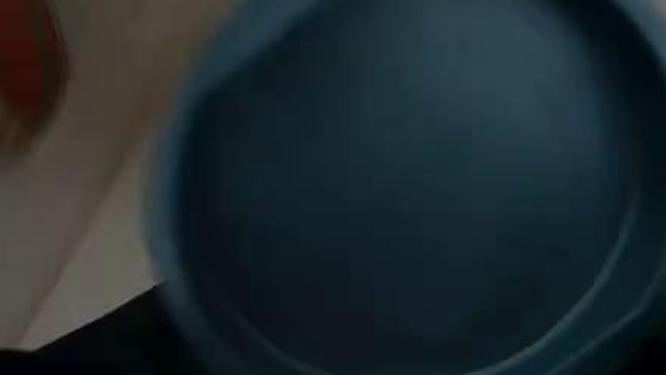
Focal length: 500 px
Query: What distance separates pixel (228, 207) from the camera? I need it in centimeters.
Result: That's 7.2 cm.
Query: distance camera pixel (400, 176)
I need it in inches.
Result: Pixel (400, 176) sits about 2.8 in away.
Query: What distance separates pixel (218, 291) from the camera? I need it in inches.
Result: Maybe 2.9 in.
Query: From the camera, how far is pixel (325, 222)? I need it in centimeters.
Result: It's about 7.3 cm away.
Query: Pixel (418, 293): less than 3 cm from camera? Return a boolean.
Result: False
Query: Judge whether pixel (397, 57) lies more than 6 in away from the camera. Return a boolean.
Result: False
